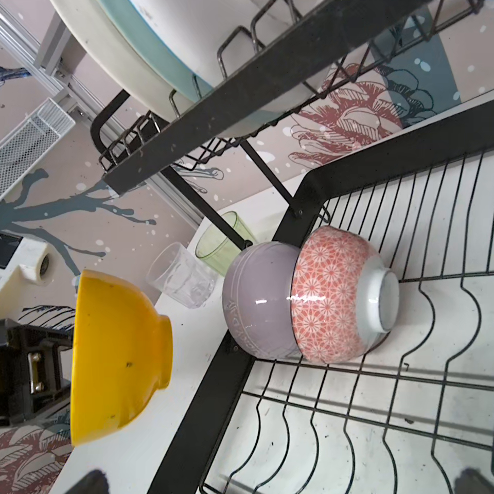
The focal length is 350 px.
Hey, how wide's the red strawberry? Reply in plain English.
I can't spot any red strawberry.
Point to a dish rack, then give the depth in centimetres.
column 197, row 412, 34.1 cm
Point to a yellow bowl.
column 116, row 359
Locate a pink-patterned bowl and estimate the distance from the camera (centimetres).
column 336, row 295, 25.2 cm
